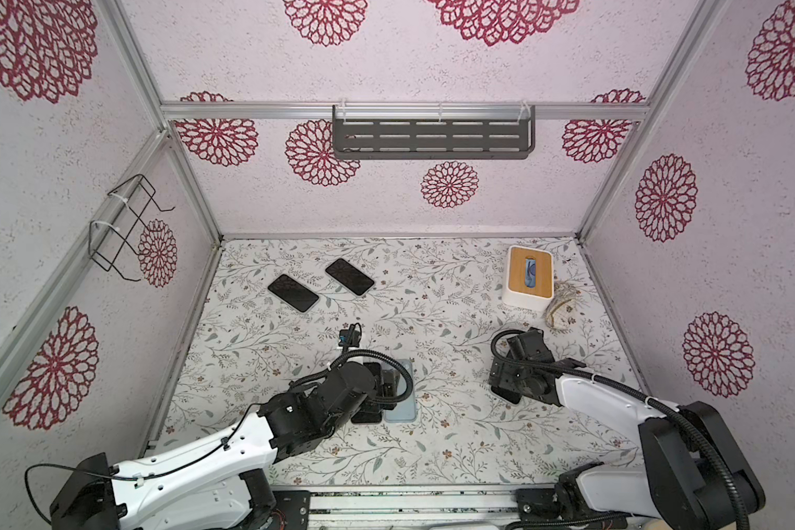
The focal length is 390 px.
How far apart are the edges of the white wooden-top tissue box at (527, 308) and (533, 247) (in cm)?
19.2
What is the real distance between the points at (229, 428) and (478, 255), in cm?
87.7
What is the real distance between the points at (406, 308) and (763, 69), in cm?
85.4
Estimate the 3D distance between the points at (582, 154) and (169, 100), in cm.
107.2
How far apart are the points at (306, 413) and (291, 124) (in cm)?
72.8
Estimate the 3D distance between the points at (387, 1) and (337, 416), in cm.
78.9
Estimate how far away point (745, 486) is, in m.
0.433
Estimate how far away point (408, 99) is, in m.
0.940
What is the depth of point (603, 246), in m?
1.216
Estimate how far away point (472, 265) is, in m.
1.169
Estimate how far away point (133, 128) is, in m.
0.868
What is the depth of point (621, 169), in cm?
106.4
